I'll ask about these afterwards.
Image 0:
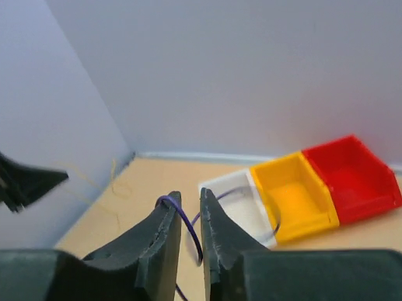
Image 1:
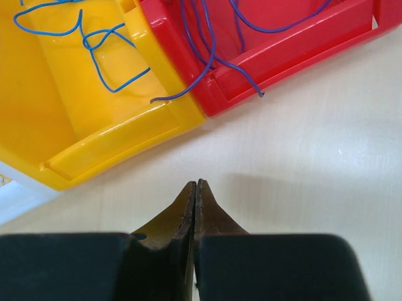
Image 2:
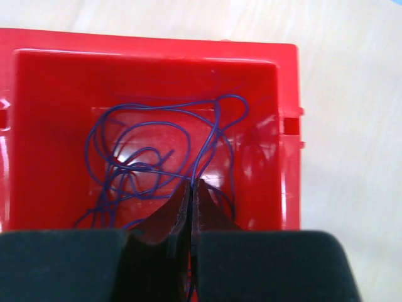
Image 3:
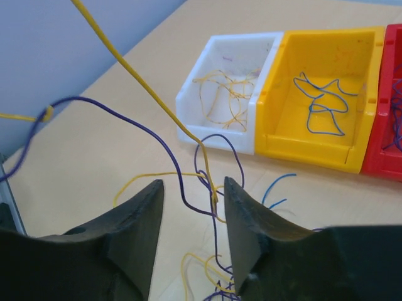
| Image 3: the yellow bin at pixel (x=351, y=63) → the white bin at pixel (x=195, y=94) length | 222 millimetres. |
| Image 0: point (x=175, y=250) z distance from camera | 119 millimetres. |
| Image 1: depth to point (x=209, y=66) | 143 millimetres. |
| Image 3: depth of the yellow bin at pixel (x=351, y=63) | 340 millimetres. |
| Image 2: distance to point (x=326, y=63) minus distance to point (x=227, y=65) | 84 millimetres. |
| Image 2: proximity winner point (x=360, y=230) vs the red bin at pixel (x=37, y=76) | The red bin at pixel (x=37, y=76). |
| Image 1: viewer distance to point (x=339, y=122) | 175 millimetres. |
